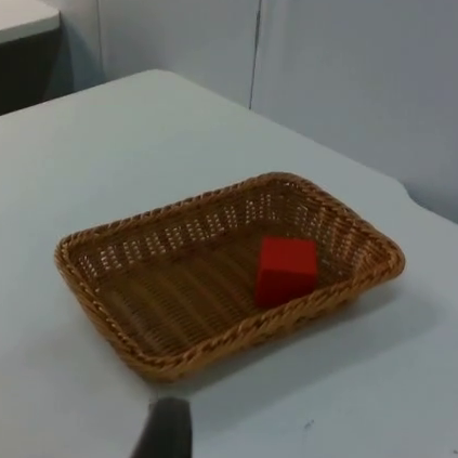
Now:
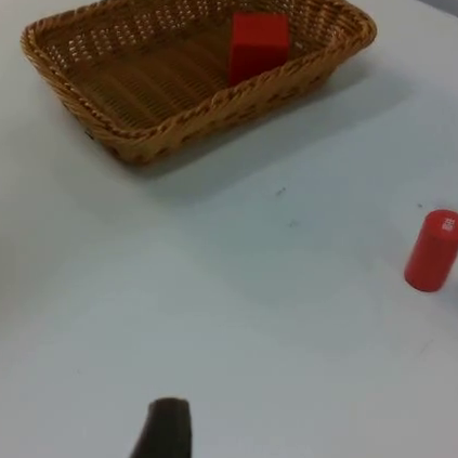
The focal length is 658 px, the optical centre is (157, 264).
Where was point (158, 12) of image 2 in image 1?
[189, 225]
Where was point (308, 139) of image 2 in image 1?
[336, 364]
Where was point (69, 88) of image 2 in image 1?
[97, 307]
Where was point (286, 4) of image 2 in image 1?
[313, 223]
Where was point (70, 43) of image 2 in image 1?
[102, 254]
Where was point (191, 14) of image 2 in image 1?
[220, 227]
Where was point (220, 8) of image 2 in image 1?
[249, 221]
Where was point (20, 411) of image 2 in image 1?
out of view
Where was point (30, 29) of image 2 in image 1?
[64, 243]
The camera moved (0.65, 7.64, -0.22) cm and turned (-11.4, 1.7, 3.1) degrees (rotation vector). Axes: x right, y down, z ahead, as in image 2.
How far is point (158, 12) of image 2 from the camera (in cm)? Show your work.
Same point in image 1: (189, 225)
Lens distortion: small
Without the rotation = (189, 225) rotated by (11.4, -1.7, -3.1) degrees = (164, 89)
Parallax in y = 89 - 12 = 77 px
Pixels from centre = 89 - 264 = -175 px
Depth = (focal length × move down - pixels from centre × move ahead) / parallax = (658 × 7.64 - (-175) × (-0.22)) / 77 = (5027.12 - 38.5) / 77 = 4988.62 / 77 = 64.8 cm
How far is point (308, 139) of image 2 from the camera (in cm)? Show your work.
Same point in image 1: (336, 364)
Lens distortion: small
Without the rotation = (336, 364) rotated by (11.4, -1.7, -3.1) degrees = (315, 223)
Parallax in y = 223 - 139 = 84 px
Pixels from centre = 223 - 264 = -41 px
Depth = (focal length × move down - pixels from centre × move ahead) / parallax = (658 × 7.64 - (-41) × (-0.22)) / 84 = (5027.12 - 9.02) / 84 = 5018.1 / 84 = 59.7 cm
